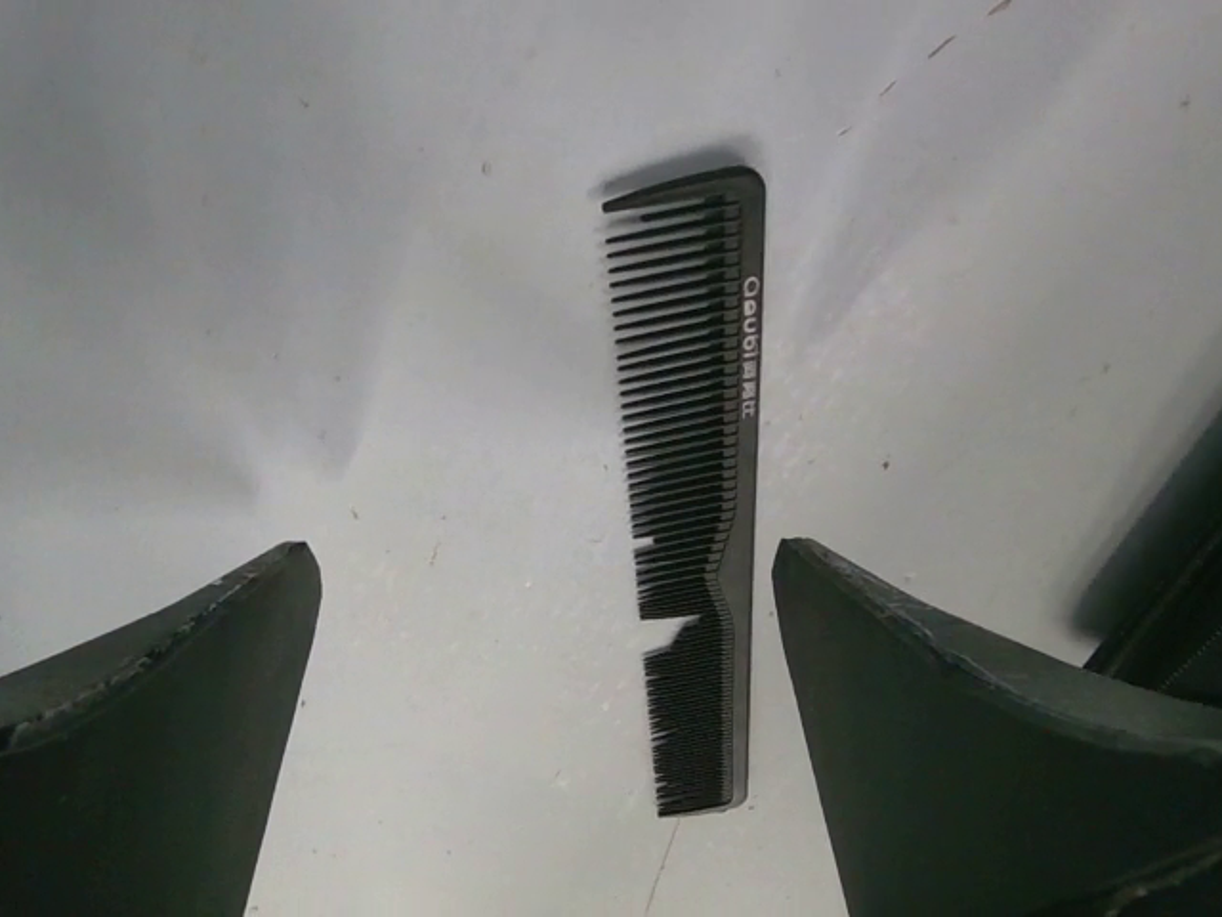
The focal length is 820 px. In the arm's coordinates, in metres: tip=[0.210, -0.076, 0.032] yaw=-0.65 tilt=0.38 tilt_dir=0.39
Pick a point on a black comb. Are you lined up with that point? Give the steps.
Black comb: pixel (690, 224)
Spot straight below the gripper: (520, 491)
Gap right in the image ≈ 0.032 m
Gap up in the image ≈ 0.054 m
Image right, in the arm's axes = (cos(yaw), sin(yaw)) = (cos(-0.65), sin(-0.65)) = (0.796, -0.605)
Image up, in the arm's axes = (-sin(yaw), cos(yaw)) = (0.605, 0.796)
Move = gap right * image right + gap up * image up = 0.032 * (0.796, -0.605) + 0.054 * (0.605, 0.796) = (0.058, 0.024) m
New position = tip + move = (0.210, -0.076) + (0.058, 0.024) = (0.268, -0.052) m
Length of the move = sqrt(0.058^2 + 0.024^2) = 0.063 m
Lined up (within 0.02 m)? 0.063 >= 0.02, so no
